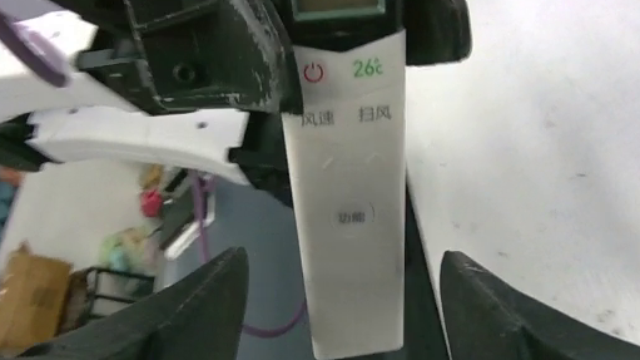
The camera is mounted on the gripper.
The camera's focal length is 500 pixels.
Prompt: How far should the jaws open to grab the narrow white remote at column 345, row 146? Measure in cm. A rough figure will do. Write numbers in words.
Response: three centimetres

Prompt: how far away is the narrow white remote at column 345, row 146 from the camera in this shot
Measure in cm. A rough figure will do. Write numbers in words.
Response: twelve centimetres

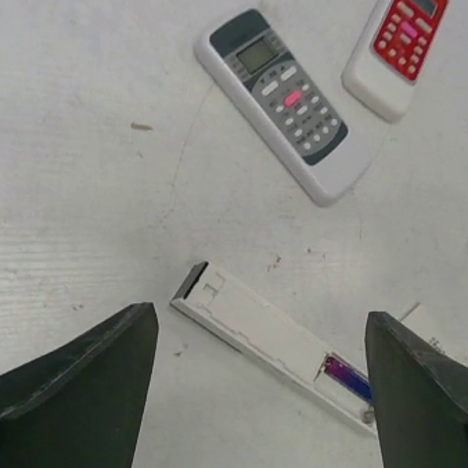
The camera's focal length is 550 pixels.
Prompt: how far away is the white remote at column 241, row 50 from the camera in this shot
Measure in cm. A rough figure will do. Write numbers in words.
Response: thirty-three centimetres

